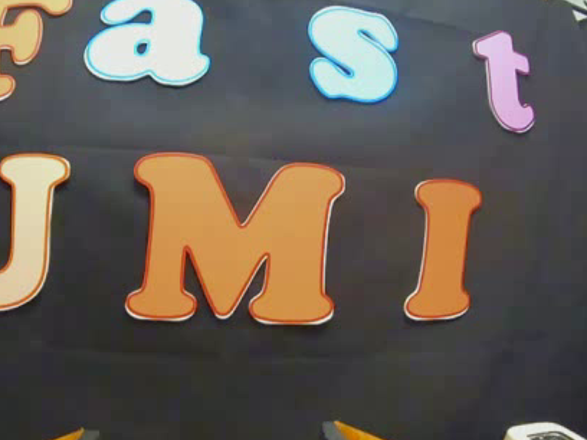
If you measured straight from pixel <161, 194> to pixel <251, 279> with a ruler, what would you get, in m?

Roughly 0.209m.

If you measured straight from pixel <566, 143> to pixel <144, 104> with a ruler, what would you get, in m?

Roughly 0.916m.

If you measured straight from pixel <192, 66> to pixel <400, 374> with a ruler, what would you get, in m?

Roughly 0.727m.

